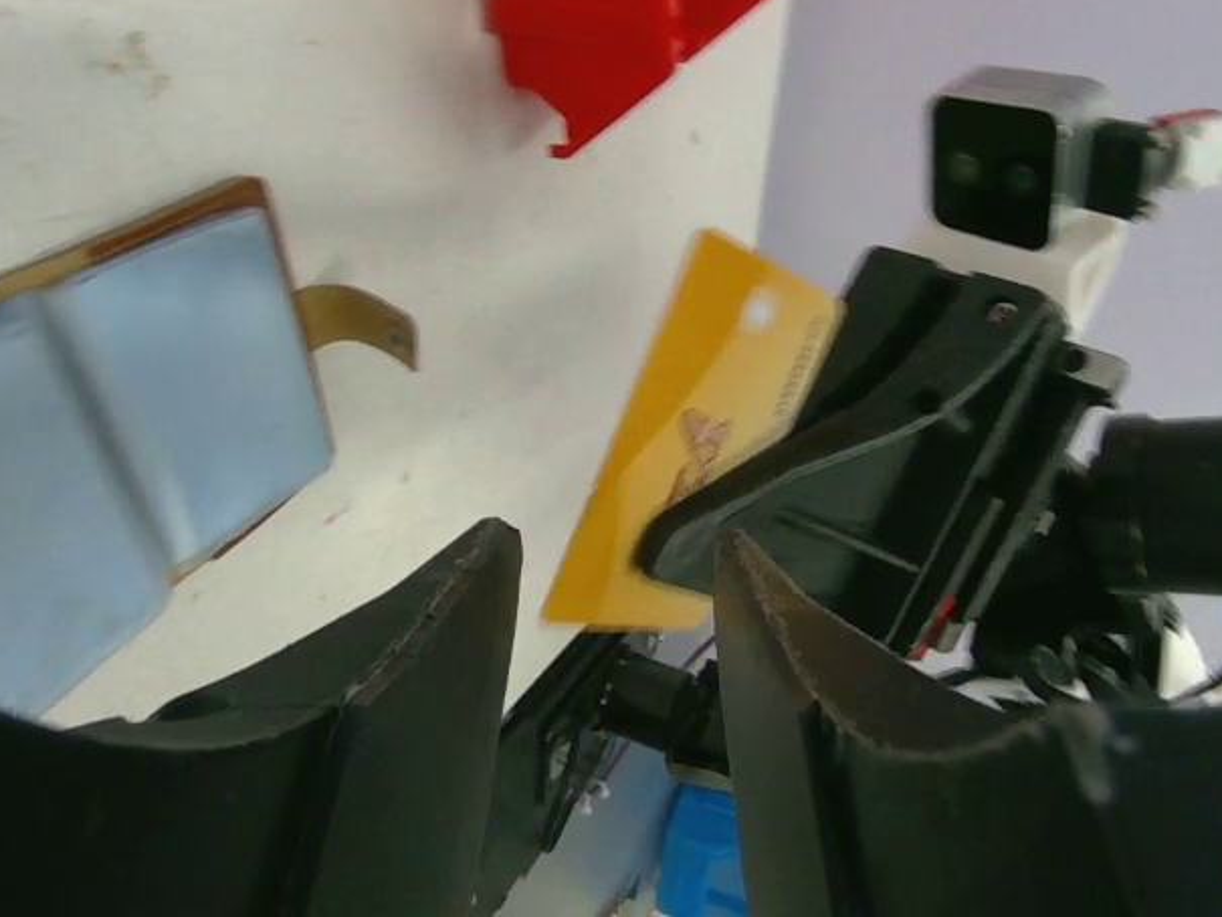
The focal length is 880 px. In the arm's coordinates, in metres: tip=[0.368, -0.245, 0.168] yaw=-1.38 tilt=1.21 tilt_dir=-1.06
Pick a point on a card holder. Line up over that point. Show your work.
Card holder: pixel (55, 437)
Where the gripper would land: (18, 378)
Error right in the image ~ 0.002 m
Error up in the image ~ -0.017 m
Image right, in the arm's axes = (cos(yaw), sin(yaw)) = (cos(-1.38), sin(-1.38)) = (0.190, -0.982)
Image up, in the arm's axes = (-sin(yaw), cos(yaw)) = (0.982, 0.190)
Move = error right * image right + error up * image up = 0.002 * (0.190, -0.982) + (-0.017) * (0.982, 0.190) = (-0.016, -0.005) m
Target = tip + move = (0.368, -0.245) + (-0.016, -0.005) = (0.352, -0.250) m
Length of the move = sqrt((-0.016)**2 + (-0.005)**2) = 0.017 m
Lined up to begin with (within 0.02 m)? 0.017 < 0.02, so yes
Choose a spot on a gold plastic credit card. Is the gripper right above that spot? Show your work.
Gold plastic credit card: pixel (750, 322)
Where the gripper would land: (18, 378)
Error right in the image ~ 0.059 m
Error up in the image ~ 0.016 m
Image right, in the arm's axes = (cos(yaw), sin(yaw)) = (cos(-1.38), sin(-1.38)) = (0.190, -0.982)
Image up, in the arm's axes = (-sin(yaw), cos(yaw)) = (0.982, 0.190)
Move = error right * image right + error up * image up = 0.059 * (0.190, -0.982) + 0.016 * (0.982, 0.190) = (0.027, -0.055) m
Target = tip + move = (0.368, -0.245) + (0.027, -0.055) = (0.395, -0.300) m
Length of the move = sqrt(0.027**2 + (-0.055)**2) = 0.061 m
Lined up (within 0.02 m)? 0.061 >= 0.02, so no
